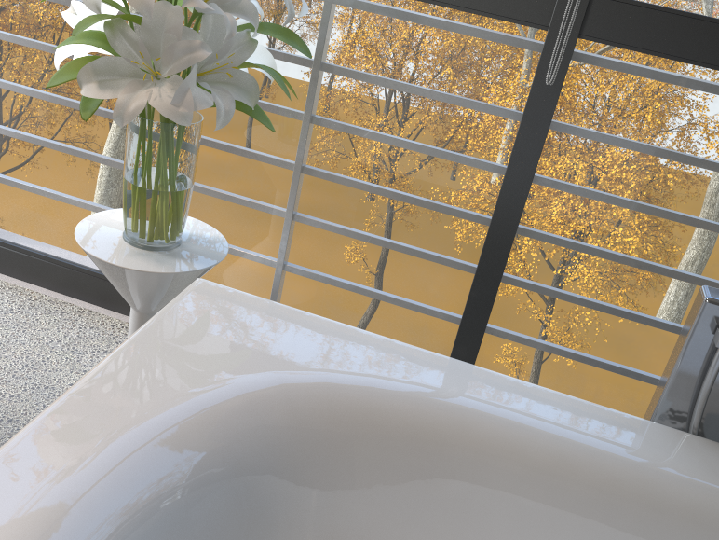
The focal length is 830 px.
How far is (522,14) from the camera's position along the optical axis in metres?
1.75

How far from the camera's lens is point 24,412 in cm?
182

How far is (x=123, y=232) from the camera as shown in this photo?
5.35ft

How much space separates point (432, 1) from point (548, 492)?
3.50 ft

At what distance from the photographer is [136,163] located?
1.52m

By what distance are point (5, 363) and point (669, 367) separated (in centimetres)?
149

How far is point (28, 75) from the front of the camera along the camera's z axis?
1226 inches

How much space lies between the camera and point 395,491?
1.25 m

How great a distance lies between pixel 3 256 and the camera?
2323mm

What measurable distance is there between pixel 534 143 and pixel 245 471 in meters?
1.03

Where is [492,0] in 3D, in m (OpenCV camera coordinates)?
(0.28, -0.56, 1.76)

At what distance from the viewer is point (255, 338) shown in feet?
4.37

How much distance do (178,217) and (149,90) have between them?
305mm

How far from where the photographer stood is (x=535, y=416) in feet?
4.26

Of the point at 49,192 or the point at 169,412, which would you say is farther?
the point at 49,192

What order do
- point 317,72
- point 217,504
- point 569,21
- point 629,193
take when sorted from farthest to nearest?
point 629,193, point 317,72, point 569,21, point 217,504

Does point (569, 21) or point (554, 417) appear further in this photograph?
point (569, 21)

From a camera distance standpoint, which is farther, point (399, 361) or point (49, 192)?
point (49, 192)

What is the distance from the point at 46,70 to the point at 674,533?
36.5 meters

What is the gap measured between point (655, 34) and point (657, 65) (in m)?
30.8

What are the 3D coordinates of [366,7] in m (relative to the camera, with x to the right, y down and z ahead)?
(0.04, -1.65, 5.23)

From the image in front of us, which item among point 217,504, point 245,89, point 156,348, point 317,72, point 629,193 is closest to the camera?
point 217,504

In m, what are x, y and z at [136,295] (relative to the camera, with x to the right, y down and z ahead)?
(-0.44, 0.05, 1.61)
